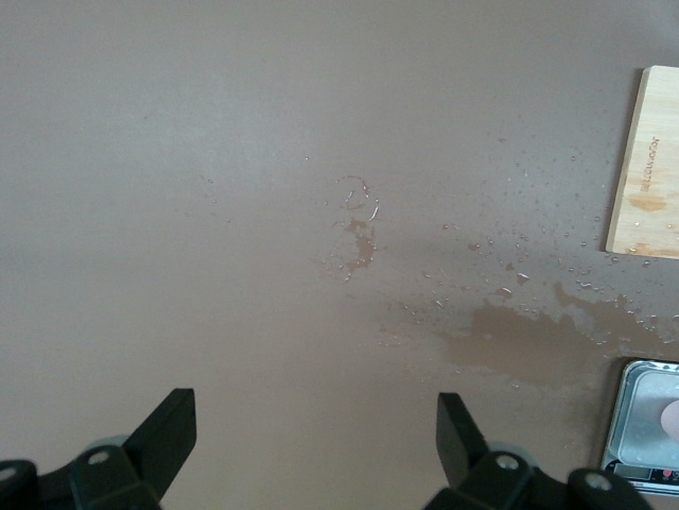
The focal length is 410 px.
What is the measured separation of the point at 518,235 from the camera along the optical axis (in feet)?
1.846

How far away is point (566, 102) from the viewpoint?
0.534 m

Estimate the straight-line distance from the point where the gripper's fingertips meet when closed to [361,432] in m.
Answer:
0.489

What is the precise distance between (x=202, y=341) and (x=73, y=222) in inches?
9.42

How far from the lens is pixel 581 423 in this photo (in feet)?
1.996

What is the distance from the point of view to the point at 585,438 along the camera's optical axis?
0.613 meters

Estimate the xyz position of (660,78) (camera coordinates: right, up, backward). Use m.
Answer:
(0.402, 0.230, -0.517)

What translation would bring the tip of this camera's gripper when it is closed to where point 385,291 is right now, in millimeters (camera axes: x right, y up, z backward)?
(70, 18, -412)

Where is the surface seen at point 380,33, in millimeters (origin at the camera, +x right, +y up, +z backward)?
(48, 288, -521)

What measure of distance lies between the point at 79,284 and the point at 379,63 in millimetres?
510

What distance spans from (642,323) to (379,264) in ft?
1.272

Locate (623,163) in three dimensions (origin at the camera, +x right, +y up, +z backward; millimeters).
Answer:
(375, 129, -544)

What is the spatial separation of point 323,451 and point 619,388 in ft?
1.433

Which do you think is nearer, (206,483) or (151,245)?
(151,245)

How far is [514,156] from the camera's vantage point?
54.6 centimetres

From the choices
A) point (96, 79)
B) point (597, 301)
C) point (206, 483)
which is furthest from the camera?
point (206, 483)

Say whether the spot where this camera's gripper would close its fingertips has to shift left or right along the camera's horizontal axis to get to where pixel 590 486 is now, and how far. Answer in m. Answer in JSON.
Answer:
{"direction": "right", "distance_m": 0.067}

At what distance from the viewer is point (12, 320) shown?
0.583m

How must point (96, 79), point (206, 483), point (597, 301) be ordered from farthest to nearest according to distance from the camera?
point (206, 483) > point (597, 301) > point (96, 79)

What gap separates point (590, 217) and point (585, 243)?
3.7cm

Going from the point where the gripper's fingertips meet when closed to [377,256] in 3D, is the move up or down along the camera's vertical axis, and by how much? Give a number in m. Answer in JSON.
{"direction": "up", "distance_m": 0.066}

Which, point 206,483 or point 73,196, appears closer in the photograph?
point 73,196

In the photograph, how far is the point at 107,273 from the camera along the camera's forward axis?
1.877ft

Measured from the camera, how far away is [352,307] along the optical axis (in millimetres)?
580

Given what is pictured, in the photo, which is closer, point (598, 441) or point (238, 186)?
point (238, 186)

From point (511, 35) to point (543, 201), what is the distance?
217 mm

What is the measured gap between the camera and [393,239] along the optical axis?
0.564 meters
